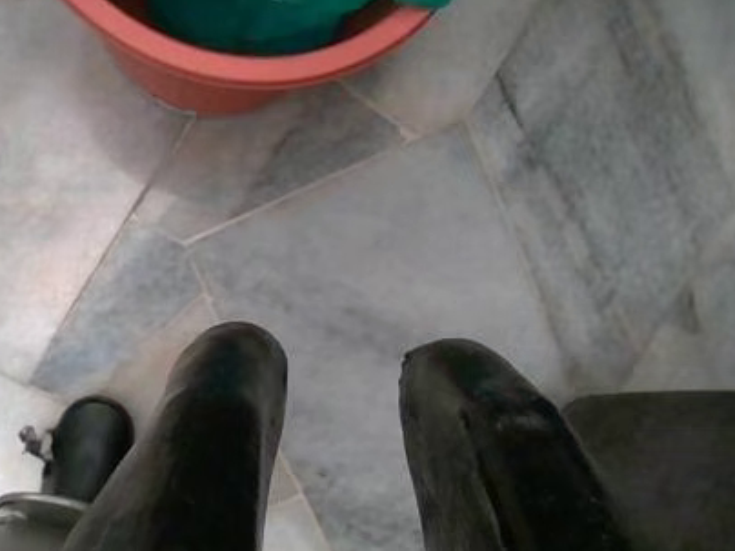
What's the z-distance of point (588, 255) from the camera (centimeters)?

Somewhere near 75.0 centimeters.

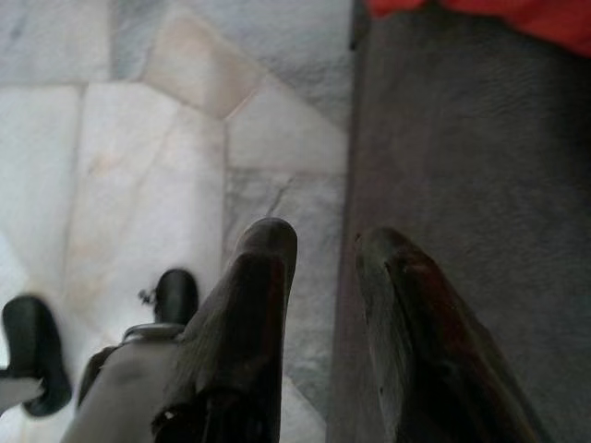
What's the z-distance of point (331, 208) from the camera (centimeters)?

Somewhere near 69.3 centimeters.

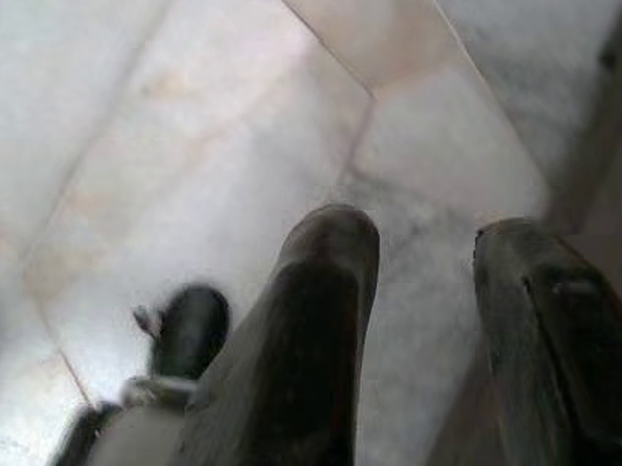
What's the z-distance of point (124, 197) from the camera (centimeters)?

Somewhere near 65.9 centimeters.

